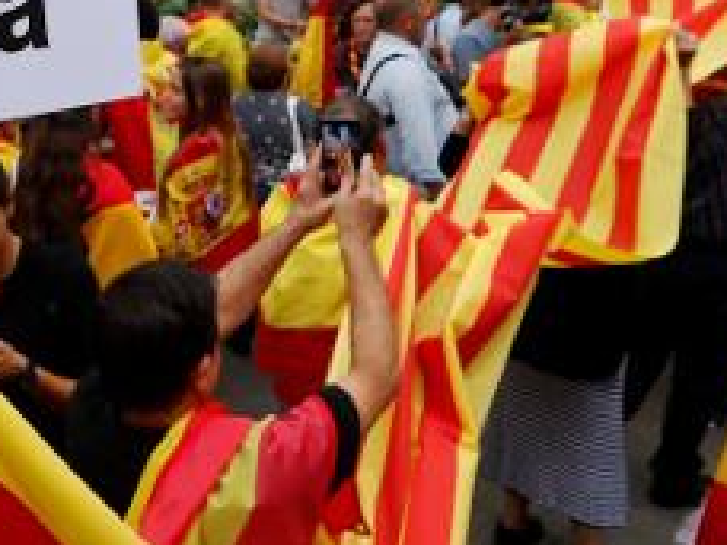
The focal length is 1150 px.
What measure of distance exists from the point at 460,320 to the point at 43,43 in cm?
124

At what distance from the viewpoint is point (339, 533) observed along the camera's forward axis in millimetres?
2341

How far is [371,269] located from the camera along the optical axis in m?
2.24

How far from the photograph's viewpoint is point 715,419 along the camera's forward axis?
510 centimetres

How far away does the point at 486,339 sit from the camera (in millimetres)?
2619

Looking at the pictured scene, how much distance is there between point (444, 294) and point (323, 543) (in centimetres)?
60

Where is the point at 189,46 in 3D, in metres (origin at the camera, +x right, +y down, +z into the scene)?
(-1.03, -1.36, 6.79)

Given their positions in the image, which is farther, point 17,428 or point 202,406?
point 202,406

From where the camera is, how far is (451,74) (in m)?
8.21

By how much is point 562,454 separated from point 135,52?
2839 millimetres

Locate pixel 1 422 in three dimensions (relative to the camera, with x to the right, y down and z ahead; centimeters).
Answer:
(-46, 19, 144)

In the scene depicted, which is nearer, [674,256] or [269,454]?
[269,454]

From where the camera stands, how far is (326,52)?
7077 mm

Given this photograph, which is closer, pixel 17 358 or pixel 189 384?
pixel 189 384

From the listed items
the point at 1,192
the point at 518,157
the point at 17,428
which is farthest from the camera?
the point at 518,157

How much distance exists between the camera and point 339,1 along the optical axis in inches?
293

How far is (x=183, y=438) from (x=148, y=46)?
17.0ft

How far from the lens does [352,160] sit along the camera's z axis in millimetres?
2540

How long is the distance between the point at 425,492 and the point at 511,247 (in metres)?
0.78

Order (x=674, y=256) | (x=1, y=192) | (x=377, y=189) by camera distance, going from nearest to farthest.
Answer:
(x=377, y=189) → (x=1, y=192) → (x=674, y=256)

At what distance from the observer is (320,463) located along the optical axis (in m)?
1.82

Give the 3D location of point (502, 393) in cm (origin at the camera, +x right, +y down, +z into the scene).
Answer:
(48, 43, 448)

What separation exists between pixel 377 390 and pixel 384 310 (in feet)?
0.57
